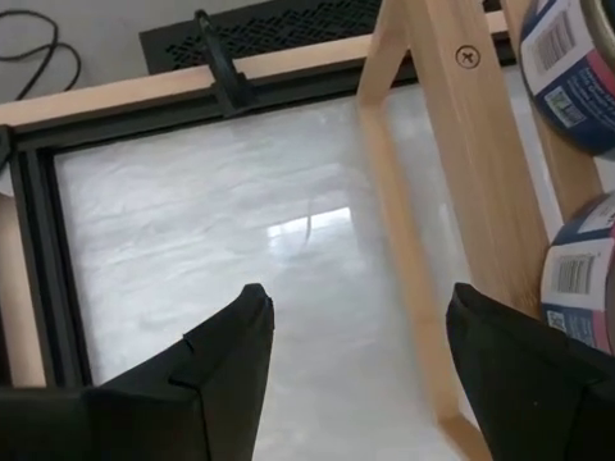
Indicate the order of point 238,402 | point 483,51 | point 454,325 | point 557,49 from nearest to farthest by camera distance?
point 238,402
point 454,325
point 557,49
point 483,51

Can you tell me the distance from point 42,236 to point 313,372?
8.34 inches

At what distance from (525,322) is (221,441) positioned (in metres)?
0.060

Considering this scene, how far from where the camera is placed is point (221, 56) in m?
0.290

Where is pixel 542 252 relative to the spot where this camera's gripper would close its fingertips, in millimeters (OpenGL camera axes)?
(68, 12, -31)

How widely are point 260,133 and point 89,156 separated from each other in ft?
0.419

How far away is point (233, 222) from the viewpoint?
0.307 metres

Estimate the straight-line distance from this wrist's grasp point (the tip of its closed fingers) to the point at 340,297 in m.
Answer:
0.197

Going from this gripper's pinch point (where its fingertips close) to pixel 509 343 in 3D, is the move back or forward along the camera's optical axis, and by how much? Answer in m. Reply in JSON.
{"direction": "back", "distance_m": 0.035}

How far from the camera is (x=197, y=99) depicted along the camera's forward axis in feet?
0.992

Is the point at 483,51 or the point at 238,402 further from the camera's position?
the point at 483,51

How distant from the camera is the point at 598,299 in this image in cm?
10.7

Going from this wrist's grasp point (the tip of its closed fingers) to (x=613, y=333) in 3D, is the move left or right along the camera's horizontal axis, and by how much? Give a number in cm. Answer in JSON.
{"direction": "right", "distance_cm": 6.4}

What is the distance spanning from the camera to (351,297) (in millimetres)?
303

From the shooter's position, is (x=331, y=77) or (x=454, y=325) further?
(x=331, y=77)

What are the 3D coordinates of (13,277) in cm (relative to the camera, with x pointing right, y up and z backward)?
(-20.9, -3.3, -29.8)

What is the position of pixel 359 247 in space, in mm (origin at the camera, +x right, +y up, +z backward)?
(39, -13, -307)

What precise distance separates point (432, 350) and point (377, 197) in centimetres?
11.8

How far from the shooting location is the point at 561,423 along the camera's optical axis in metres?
0.061

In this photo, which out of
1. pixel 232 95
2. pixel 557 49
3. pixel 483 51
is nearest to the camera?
pixel 557 49

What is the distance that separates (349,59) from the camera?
0.304 m

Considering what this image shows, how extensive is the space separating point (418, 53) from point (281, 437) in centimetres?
26.2

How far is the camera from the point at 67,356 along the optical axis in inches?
11.20

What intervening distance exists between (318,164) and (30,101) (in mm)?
211

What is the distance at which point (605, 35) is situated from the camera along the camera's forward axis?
10.5 cm

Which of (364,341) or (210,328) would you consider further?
(364,341)

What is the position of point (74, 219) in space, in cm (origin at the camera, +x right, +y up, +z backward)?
(-17.0, 0.8, -30.6)
